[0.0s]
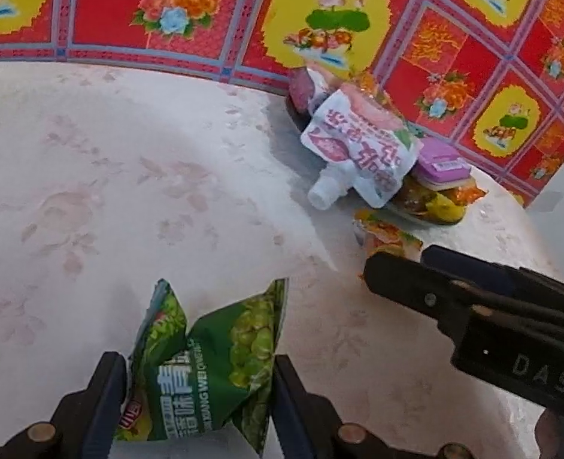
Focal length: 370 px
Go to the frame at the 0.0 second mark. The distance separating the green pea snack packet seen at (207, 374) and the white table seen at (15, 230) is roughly 0.11 m.
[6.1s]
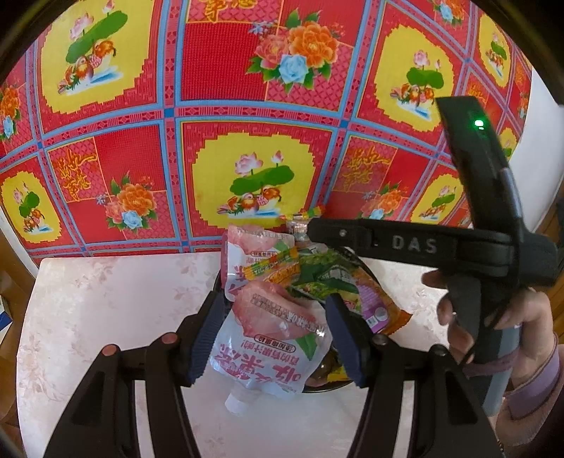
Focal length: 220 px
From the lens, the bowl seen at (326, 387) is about 0.14 m away.
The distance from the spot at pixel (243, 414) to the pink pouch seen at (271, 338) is 0.08 m.
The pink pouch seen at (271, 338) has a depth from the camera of 0.13 m.
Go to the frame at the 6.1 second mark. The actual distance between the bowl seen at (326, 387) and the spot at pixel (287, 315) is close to 0.07 m.
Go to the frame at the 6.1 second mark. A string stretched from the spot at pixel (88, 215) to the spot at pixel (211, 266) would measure 0.16 m.
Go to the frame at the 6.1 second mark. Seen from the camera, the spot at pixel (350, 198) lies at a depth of 0.23 m.
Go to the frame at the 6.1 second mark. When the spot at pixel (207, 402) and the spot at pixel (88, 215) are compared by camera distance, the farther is the spot at pixel (88, 215).
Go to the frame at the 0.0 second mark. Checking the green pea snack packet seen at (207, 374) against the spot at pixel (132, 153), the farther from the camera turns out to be the spot at pixel (132, 153).
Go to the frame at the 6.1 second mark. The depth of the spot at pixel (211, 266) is 0.23 m.
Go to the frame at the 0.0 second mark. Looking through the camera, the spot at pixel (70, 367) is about 0.11 m away.
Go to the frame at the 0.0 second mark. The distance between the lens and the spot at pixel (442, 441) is 0.16 m.
